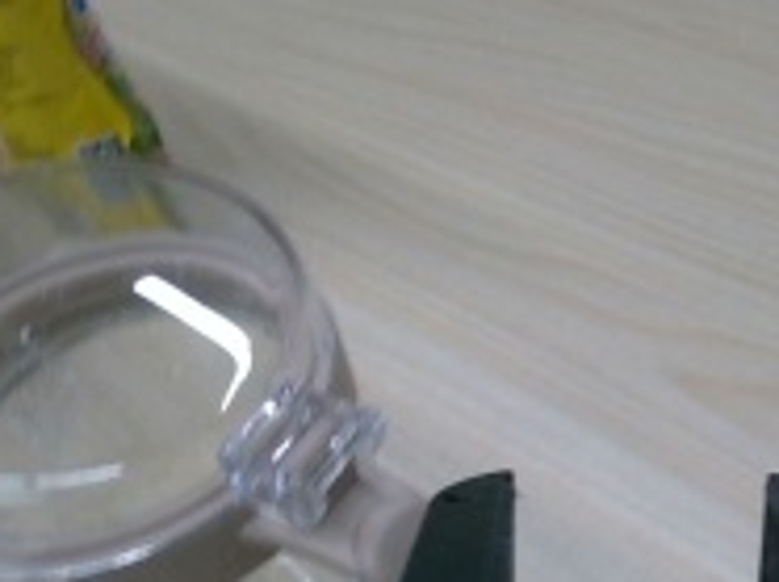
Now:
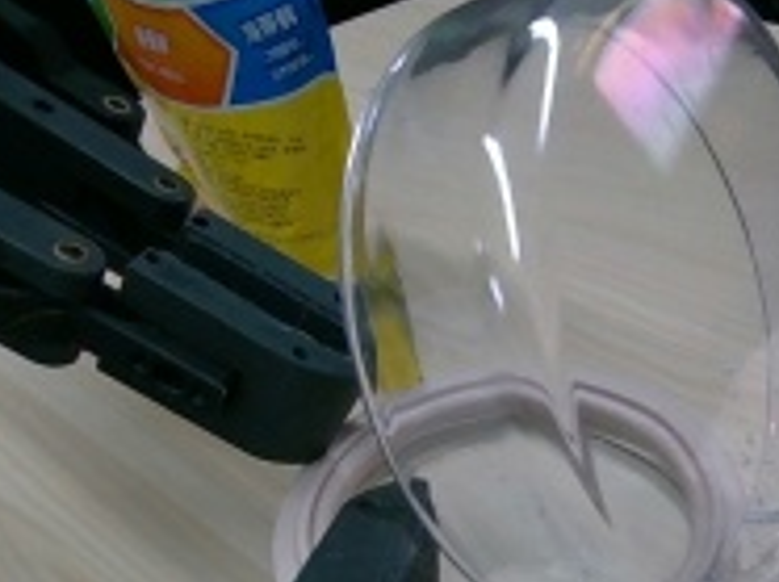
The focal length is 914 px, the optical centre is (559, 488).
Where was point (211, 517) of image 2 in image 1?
out of view
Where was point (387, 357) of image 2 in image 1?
moved
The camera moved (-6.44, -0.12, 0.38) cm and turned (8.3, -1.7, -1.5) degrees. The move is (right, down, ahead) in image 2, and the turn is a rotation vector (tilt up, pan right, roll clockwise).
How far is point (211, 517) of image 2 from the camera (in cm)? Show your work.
Match in image 1: out of view, so can't triangulate
Depth ≈ 28.8 cm
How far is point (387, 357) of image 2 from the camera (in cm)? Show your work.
Match in image 1: it moved, so can't triangulate
Depth ≈ 9.1 cm
